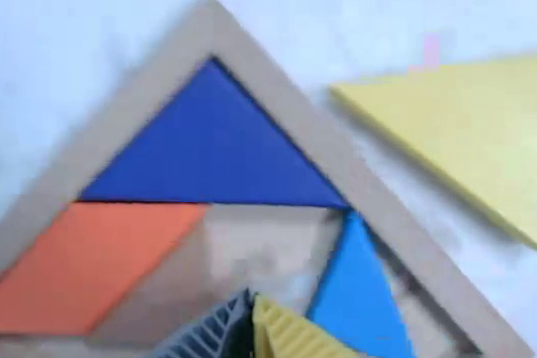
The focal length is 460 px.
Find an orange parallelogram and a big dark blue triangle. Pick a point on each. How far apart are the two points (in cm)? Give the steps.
Orange parallelogram: at (86, 262), depth ≈ 11.8 cm
Big dark blue triangle: at (212, 141), depth ≈ 11.1 cm
Difference across the image ≈ 4.5 cm
Depth difference = 11.8 − 11.1 = 0.7 cm
Straight-line distance = √(difference across the image² + depth difference²) = √(4.5² + 0.7²) = 4.6 cm
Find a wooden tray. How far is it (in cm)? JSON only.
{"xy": [288, 110], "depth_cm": 11.0}
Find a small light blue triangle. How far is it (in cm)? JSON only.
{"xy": [359, 297], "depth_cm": 11.9}
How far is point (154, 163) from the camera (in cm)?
11.2
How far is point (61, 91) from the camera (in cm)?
12.0
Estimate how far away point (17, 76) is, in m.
0.119
